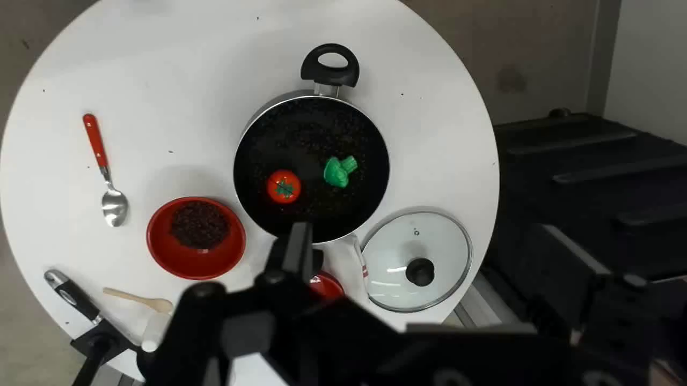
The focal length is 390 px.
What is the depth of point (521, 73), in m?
1.44
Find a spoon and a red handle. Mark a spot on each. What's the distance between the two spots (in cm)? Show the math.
Spoon: at (115, 204), depth ≈ 67.1 cm
Red handle: at (89, 118), depth ≈ 61.2 cm
Offset across the image ≈ 13.5 cm
Depth offset = 67.1 - 61.2 = 5.9 cm
Total distance = sqrt(offset across the image^2 + depth offset^2) = sqrt(13.5^2 + 5.9^2) = 14.7 cm
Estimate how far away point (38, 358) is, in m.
1.61
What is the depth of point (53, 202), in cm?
65.8
